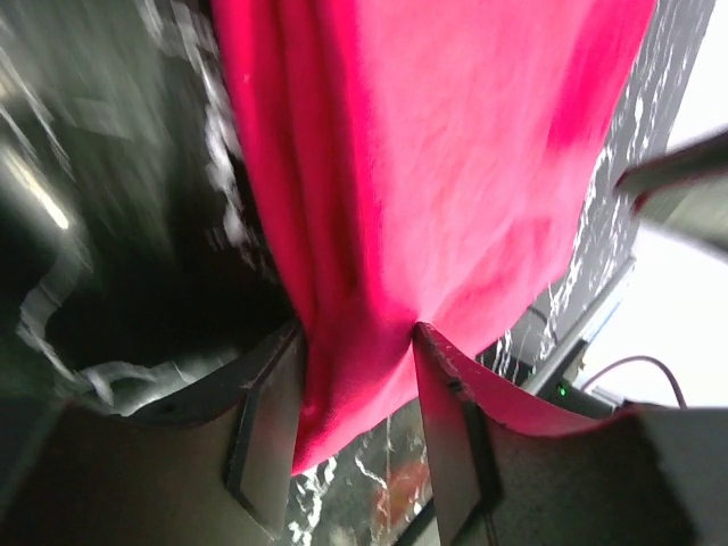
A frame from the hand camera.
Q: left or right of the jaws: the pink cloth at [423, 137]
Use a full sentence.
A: The pink cloth at [423, 137] is positioned to the gripper's right.
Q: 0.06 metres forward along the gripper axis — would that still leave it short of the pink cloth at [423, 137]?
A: no
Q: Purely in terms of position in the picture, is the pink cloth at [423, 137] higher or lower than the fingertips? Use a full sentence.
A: In the picture, the pink cloth at [423, 137] appears higher than the fingertips.
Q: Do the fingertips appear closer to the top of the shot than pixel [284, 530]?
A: Yes.
